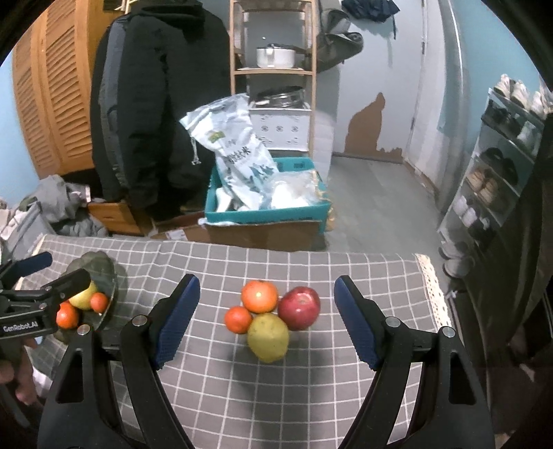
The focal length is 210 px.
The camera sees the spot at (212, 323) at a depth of 334 mm.
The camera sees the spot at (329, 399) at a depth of 231 mm.
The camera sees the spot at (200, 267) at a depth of 410 mm.
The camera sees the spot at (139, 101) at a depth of 460 mm.
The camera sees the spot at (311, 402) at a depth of 230 mm.
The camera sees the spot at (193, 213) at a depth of 940 mm.
